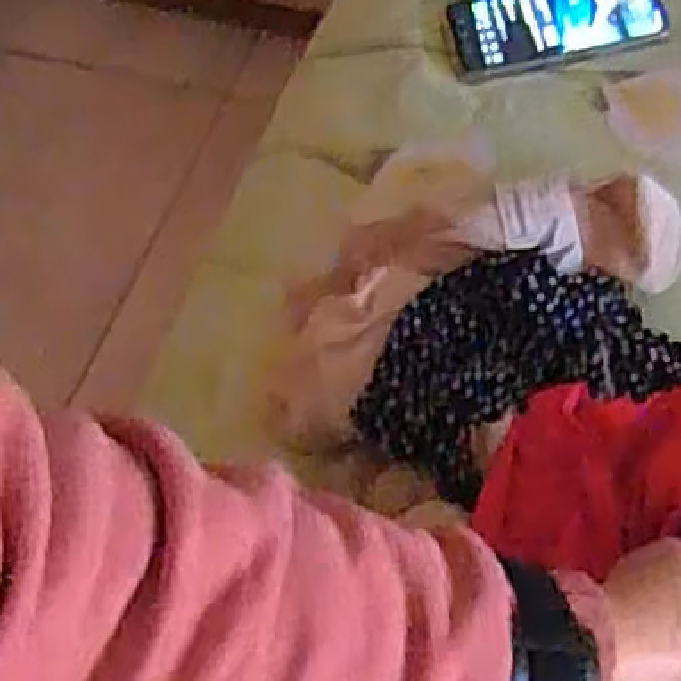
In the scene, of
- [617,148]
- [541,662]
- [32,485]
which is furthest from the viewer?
[617,148]

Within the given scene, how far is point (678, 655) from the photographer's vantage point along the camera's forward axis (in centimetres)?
40.5

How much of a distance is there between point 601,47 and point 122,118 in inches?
33.81

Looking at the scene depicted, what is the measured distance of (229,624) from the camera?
1.042 ft

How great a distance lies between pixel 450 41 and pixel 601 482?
404 mm

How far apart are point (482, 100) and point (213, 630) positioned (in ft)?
1.85

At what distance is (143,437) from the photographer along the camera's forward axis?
1.092 feet

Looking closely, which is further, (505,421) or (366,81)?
(366,81)

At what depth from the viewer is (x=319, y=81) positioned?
2.839ft

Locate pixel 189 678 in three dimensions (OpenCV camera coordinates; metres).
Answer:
(-0.039, 0.089, 0.314)

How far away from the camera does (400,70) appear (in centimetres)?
82.3

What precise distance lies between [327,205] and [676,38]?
0.29 meters

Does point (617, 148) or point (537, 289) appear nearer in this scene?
point (537, 289)

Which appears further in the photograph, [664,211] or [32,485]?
[664,211]

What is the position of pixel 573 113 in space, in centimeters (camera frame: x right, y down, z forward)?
(16.6, -16.3, 78.3)

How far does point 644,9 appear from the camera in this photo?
2.677 ft

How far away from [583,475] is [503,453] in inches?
1.84

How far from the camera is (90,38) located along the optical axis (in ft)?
4.79

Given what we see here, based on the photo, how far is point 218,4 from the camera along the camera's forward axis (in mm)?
1374

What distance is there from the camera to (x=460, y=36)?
2.741ft

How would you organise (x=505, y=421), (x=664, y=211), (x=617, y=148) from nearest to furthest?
(x=505, y=421), (x=664, y=211), (x=617, y=148)

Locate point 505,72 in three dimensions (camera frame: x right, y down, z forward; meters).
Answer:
(0.120, -0.197, 0.805)

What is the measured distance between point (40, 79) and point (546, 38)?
86.9 cm
